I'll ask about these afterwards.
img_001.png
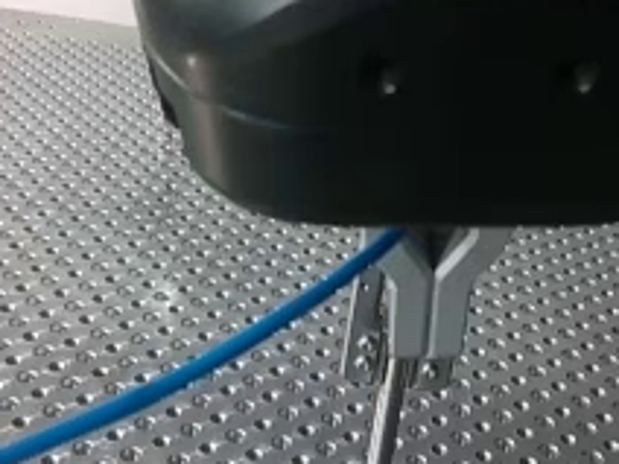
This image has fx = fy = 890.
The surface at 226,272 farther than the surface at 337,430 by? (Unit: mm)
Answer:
112 millimetres.
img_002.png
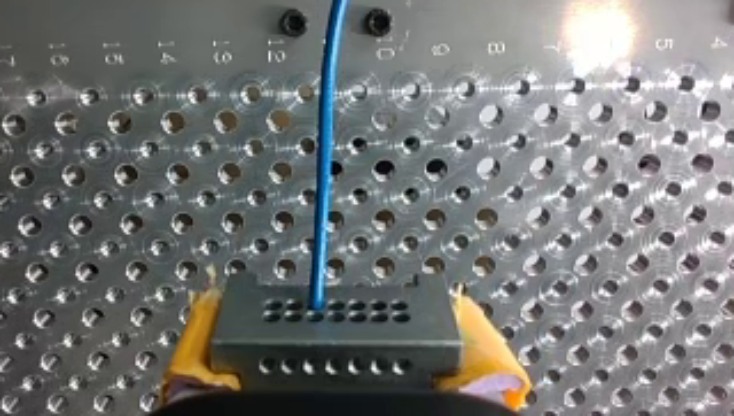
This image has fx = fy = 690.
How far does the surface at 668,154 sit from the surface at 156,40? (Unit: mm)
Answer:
196 millimetres.
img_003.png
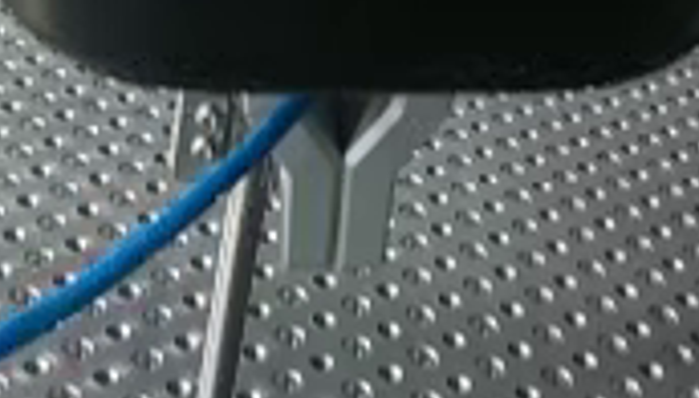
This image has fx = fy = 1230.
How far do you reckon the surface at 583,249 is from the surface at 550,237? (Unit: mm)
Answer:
12 millimetres.
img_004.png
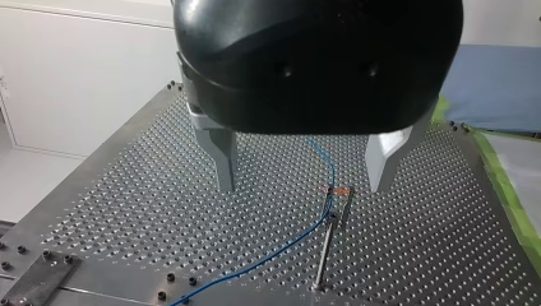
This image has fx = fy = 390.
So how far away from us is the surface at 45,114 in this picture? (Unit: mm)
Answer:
1816 millimetres.
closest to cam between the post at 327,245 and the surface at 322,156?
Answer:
The post at 327,245.
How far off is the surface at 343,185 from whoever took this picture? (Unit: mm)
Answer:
747 millimetres.
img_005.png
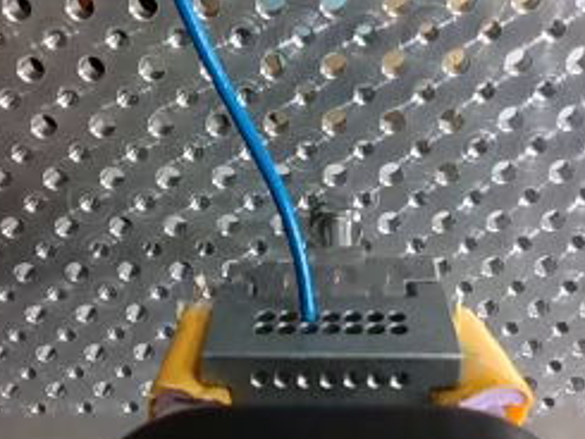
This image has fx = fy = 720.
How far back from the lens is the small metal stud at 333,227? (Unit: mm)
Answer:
260 millimetres.
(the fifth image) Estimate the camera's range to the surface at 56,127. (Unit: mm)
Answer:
259 millimetres.
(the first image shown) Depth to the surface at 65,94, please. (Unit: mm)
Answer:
716 millimetres.
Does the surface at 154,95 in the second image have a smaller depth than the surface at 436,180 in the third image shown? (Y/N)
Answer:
Y.
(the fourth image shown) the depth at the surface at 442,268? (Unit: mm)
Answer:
584 millimetres.
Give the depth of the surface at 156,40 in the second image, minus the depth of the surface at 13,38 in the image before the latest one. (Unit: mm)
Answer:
-1380 millimetres.
